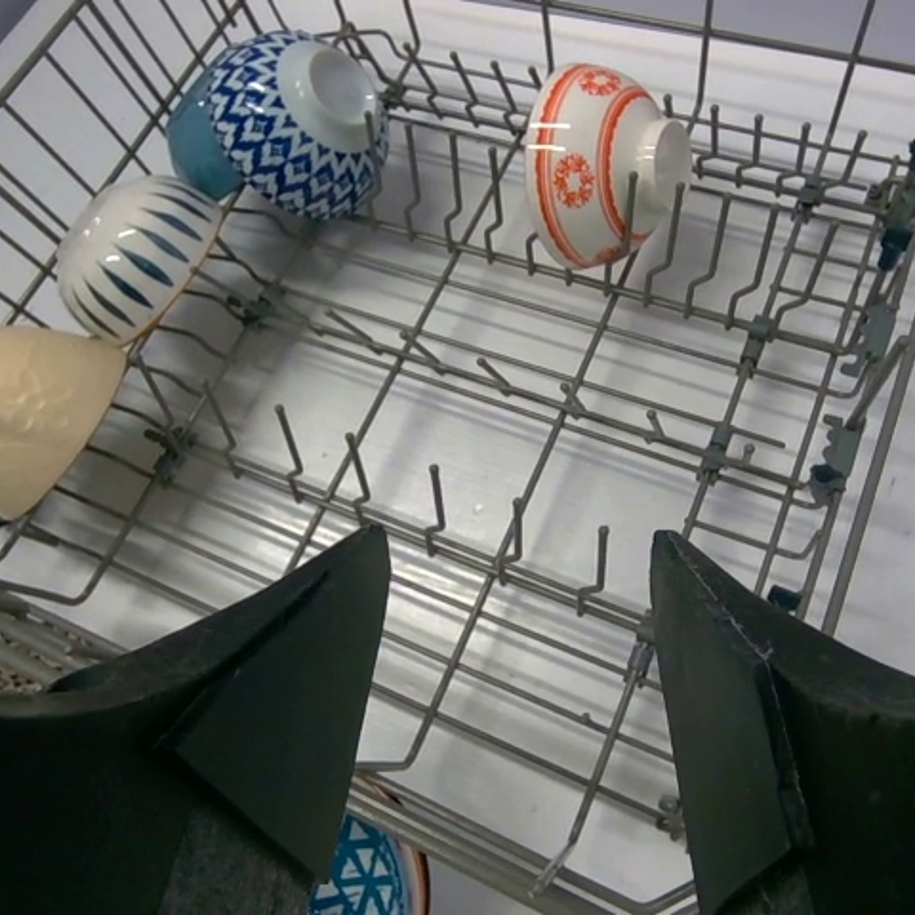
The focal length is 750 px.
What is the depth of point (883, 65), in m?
0.488
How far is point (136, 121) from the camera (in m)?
0.622
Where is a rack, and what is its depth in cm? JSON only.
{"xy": [397, 366], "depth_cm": 46.4}
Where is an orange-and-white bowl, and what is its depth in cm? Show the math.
Location: (599, 128)
Edge pixels: (534, 225), (653, 99)
Size in pixels = √((653 - 534)² + (225 - 99)²) = 173 px
Physical size ≈ 9.3 cm
Depth = focal length × physical size / size in pixels = 750 × 9.3 / 173 = 40.3 cm
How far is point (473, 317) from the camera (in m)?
0.477
